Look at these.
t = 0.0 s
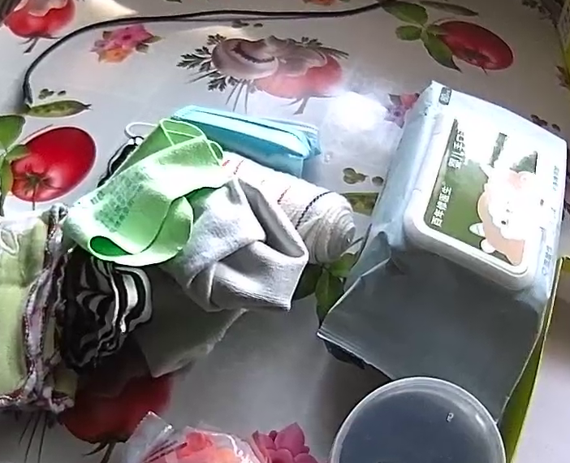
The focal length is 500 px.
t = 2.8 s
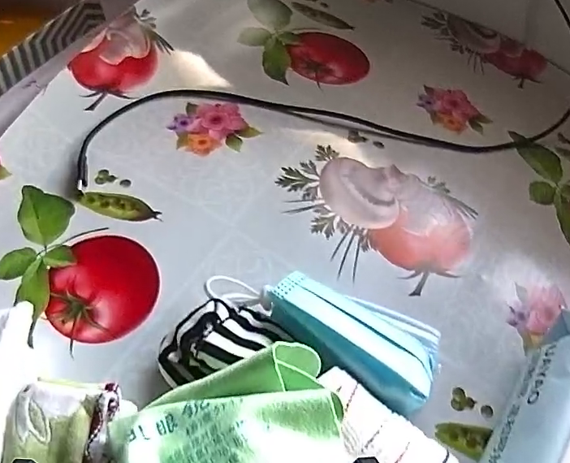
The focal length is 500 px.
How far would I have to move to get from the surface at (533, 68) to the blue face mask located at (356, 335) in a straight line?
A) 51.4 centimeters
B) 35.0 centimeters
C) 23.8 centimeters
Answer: B) 35.0 centimeters
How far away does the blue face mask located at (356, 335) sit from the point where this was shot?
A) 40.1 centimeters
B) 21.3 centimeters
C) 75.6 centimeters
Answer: B) 21.3 centimeters
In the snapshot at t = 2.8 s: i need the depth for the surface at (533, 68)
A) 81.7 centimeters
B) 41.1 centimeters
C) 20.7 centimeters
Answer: B) 41.1 centimeters
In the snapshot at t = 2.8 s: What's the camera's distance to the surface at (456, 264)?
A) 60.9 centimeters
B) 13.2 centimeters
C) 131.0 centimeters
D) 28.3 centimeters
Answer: D) 28.3 centimeters
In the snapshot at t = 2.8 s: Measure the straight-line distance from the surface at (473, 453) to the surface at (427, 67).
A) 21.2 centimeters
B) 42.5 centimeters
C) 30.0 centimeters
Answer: C) 30.0 centimeters
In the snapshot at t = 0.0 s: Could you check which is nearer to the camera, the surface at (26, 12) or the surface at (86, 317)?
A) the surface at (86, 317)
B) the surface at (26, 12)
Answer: A) the surface at (86, 317)
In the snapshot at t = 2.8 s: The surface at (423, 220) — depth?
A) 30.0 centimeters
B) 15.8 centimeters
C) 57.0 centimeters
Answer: A) 30.0 centimeters
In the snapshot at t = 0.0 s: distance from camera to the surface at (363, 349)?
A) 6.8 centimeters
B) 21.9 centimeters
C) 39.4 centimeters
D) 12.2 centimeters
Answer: B) 21.9 centimeters
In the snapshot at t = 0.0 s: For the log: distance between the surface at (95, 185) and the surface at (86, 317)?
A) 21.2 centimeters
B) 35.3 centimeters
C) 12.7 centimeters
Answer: C) 12.7 centimeters
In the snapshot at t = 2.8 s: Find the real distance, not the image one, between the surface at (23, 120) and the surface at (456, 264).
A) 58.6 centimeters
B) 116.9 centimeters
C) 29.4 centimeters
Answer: C) 29.4 centimeters
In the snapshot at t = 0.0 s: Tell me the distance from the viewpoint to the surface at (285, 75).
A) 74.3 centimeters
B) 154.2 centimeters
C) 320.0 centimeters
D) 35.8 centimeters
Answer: D) 35.8 centimeters
